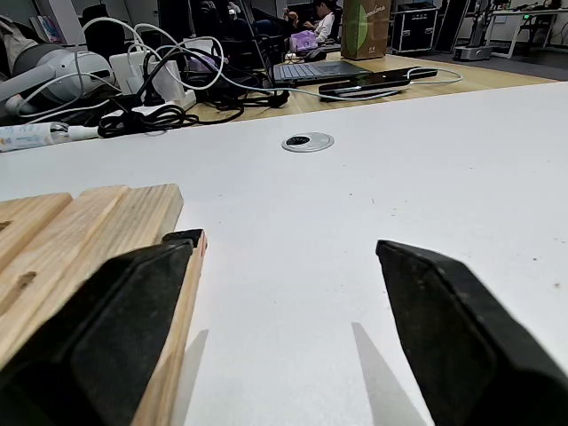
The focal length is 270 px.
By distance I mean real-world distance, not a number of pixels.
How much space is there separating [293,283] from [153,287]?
82 millimetres

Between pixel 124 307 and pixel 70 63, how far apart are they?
2.155 feet

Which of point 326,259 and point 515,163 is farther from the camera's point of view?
point 515,163

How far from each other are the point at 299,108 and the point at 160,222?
0.389m

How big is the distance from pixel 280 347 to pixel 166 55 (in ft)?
1.777

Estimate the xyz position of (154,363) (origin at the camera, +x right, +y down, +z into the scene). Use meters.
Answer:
(-0.036, 0.037, 0.075)

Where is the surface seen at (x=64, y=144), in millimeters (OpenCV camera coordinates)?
(-322, -123, 395)

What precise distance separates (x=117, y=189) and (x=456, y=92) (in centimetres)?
52.1

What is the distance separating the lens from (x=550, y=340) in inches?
4.08

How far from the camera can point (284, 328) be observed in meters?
0.122

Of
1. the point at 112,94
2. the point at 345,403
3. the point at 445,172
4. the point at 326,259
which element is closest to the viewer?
the point at 345,403

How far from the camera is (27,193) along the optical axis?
0.267m

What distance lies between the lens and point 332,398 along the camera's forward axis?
3.81 inches

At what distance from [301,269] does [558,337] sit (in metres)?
0.111

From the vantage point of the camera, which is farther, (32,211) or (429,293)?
(32,211)

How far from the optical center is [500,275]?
13.4 cm

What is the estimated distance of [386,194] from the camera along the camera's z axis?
20.2 centimetres

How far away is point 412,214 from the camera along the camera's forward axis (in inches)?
7.09

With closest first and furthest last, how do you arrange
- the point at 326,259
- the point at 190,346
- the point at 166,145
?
the point at 190,346, the point at 326,259, the point at 166,145

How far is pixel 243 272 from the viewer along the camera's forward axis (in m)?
0.152

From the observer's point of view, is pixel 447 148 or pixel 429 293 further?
pixel 447 148

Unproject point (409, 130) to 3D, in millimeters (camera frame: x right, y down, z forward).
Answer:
(141, -109, 303)

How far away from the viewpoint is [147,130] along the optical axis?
405mm
